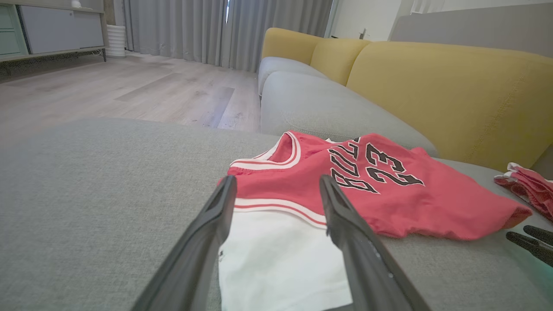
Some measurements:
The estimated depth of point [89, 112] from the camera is 1165 mm.
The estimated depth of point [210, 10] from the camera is 2991 mm.
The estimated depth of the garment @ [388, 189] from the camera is 286 mm.
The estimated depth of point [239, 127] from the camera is 1361 mm.
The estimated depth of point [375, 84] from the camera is 1201 mm.
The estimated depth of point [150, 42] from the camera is 3106 mm.
